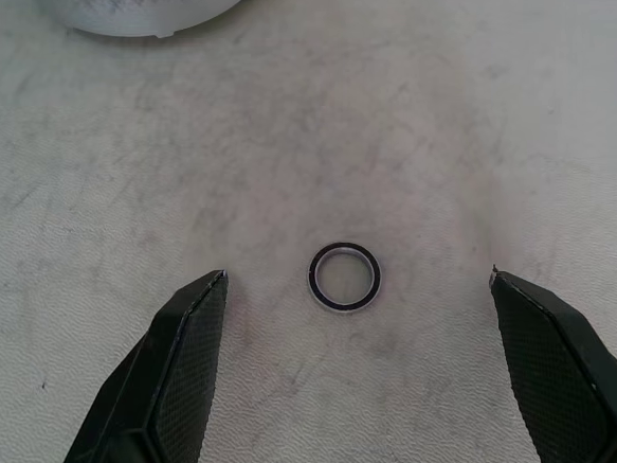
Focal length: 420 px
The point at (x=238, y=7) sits 16.0 cm from the camera.
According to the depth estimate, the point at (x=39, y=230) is 12.2 cm from the camera.
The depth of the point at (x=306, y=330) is 11.3 cm.
